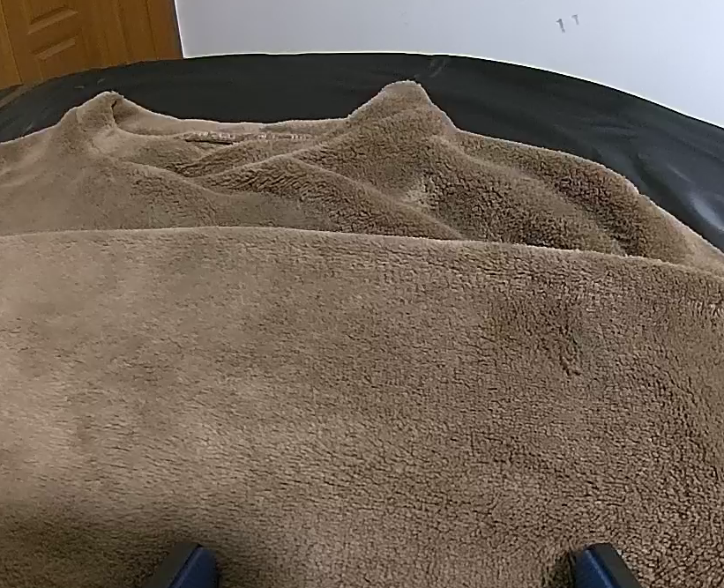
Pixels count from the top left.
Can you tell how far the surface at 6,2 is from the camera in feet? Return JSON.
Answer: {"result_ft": 3.7}
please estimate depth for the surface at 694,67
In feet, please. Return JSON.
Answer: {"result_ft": 4.1}
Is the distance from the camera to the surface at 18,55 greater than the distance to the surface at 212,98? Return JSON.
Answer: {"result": true}
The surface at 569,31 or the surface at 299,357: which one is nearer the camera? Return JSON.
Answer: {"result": "surface at 299,357"}
